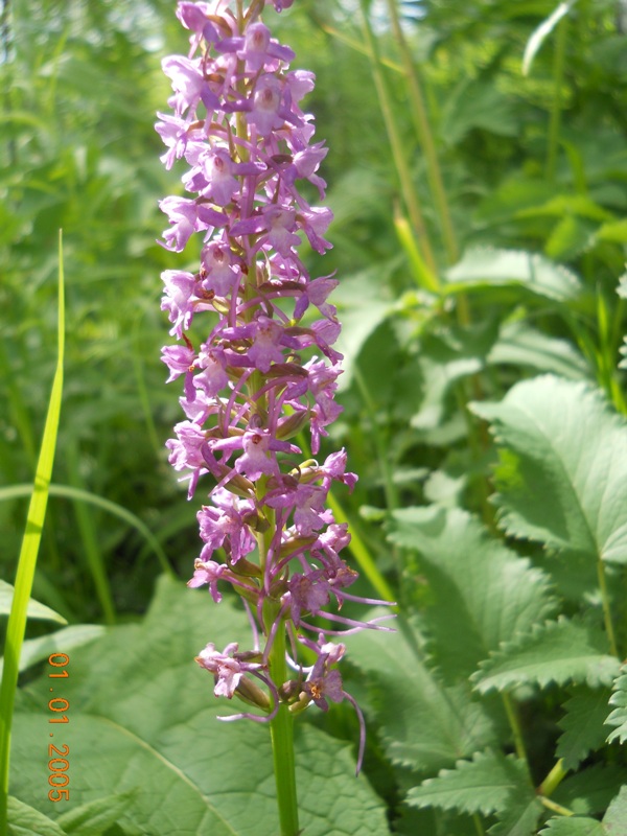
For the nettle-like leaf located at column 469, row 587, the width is 4 cm.
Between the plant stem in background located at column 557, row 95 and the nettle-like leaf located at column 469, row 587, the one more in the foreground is the nettle-like leaf.
